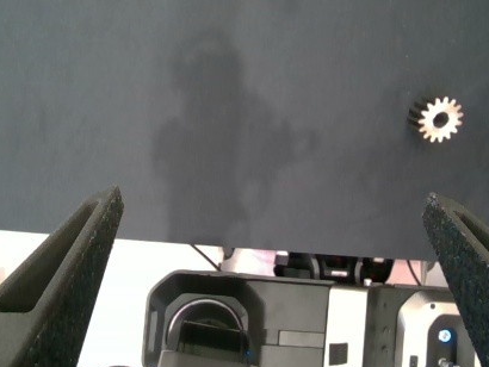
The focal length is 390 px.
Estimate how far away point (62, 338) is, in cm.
8.3
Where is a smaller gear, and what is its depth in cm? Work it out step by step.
Pixel: (435, 114)
Edge pixels: (422, 100), (452, 133)
Size in the image = sqrt((452 - 422)**2 + (133 - 100)**2) = 45 px
Physical size ~ 4.3 cm
Distance = focal length * physical size / size in the image = 390 * 4.3 / 45 = 37.3 cm
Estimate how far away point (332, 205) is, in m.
0.417
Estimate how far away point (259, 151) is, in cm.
39.0
